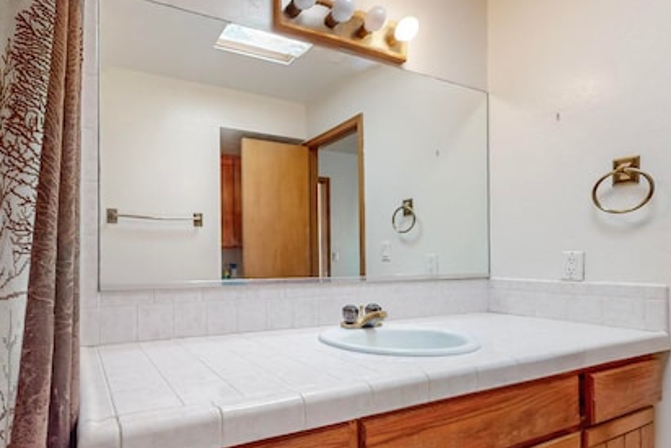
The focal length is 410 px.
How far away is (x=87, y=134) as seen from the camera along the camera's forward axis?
40.4 inches

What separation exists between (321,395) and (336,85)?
1.18 metres

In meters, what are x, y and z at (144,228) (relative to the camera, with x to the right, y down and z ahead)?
(-0.55, 0.01, 1.09)

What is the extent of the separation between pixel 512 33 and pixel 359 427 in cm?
180

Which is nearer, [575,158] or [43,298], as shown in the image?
[43,298]

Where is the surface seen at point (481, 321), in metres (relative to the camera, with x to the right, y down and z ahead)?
(0.52, 0.38, 1.63)

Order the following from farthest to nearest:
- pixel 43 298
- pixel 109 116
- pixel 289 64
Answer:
pixel 289 64
pixel 109 116
pixel 43 298

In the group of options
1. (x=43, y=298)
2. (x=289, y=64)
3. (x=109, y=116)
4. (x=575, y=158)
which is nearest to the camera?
(x=43, y=298)

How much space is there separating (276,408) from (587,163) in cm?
151

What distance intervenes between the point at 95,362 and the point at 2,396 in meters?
0.48

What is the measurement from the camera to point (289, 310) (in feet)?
4.39

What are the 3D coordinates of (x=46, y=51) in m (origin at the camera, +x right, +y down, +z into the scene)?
(-0.35, -0.21, 0.46)

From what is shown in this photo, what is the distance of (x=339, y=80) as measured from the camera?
1.58 metres

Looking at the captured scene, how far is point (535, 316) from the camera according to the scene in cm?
175

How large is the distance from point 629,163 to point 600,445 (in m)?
0.90

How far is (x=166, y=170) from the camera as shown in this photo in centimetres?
116

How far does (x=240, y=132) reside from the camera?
1.33 meters

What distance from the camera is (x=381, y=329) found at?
140cm

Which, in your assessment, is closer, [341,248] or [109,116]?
[109,116]

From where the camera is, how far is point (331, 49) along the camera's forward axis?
1.54 metres

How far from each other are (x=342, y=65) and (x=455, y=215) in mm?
799

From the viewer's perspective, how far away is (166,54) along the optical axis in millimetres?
1202
